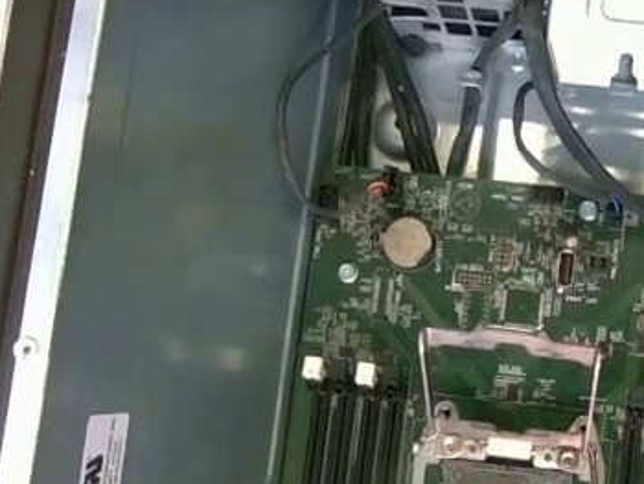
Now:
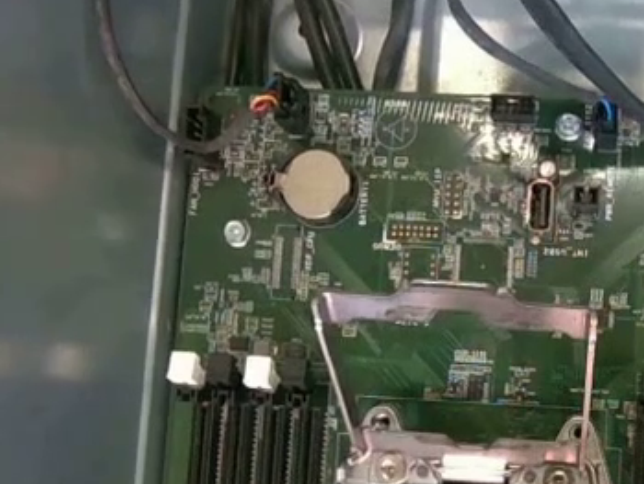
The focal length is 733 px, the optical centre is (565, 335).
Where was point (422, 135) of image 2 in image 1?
[483, 210]
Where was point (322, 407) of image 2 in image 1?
[404, 400]
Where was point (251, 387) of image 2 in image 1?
[359, 384]
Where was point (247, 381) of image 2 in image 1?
[357, 380]
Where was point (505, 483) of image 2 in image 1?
[530, 459]
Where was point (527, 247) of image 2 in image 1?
[554, 294]
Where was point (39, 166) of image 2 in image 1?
[242, 234]
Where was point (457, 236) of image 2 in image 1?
[504, 284]
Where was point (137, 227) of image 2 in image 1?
[284, 268]
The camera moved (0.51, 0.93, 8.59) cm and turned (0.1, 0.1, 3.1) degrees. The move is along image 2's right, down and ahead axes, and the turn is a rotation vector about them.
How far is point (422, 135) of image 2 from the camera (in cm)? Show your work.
In image 1: (483, 210)
Lens distortion: small
Corrected for the turn = (483, 210) rotated by (-0.1, -0.1, -3.1) degrees = (475, 216)
Disparity in y = 216 - 135 = 81 px
Pixels from centre = 216 - 335 = -119 px
Depth = (focal length * move down - pixels from centre * move ahead) / disparity = (733 * 0.93 - (-119) * 8.59) / 81 = (681.69 - (-1022.21)) / 81 = 1703.9 / 81 = 21.0 cm
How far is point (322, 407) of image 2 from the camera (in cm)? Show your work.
In image 1: (404, 400)
Lens distortion: small
Corrected for the turn = (404, 400) rotated by (-0.1, -0.1, -3.1) degrees = (406, 410)
Disparity in x = 406 - 322 = 84 px
Pixels from centre = 406 - 565 = -159 px
Depth = (focal length * move right - pixels from centre * move ahead) / disparity = (733 * 0.51 - (-159) * 8.59) / 84 = (373.83 - (-1365.81)) / 84 = 1739.64 / 84 = 20.7 cm
